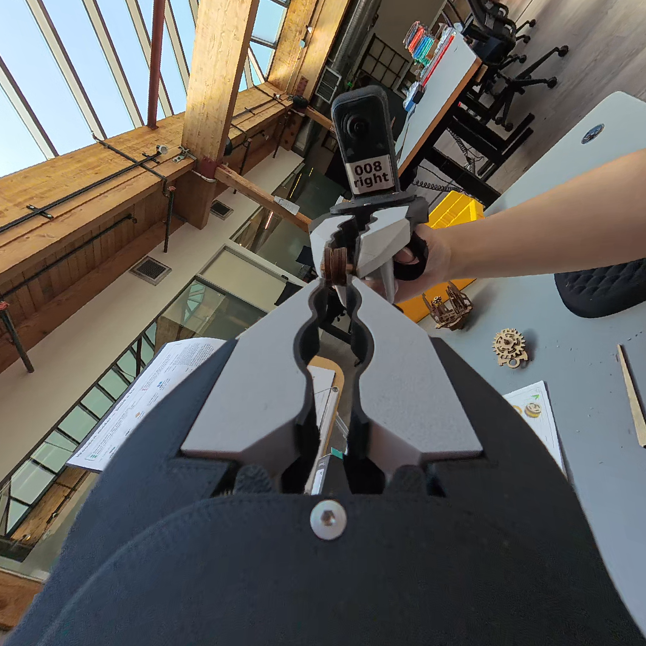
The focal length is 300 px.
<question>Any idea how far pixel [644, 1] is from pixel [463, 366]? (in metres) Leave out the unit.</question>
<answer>3.23</answer>
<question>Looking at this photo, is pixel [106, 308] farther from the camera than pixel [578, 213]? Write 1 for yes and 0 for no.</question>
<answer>1</answer>
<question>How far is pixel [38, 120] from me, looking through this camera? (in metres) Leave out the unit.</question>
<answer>3.54</answer>
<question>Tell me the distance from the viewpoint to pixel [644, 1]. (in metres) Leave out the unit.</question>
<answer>1.67</answer>
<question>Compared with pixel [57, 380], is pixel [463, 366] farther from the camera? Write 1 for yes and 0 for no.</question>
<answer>0</answer>
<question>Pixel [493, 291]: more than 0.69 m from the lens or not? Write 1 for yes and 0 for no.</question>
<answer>0</answer>
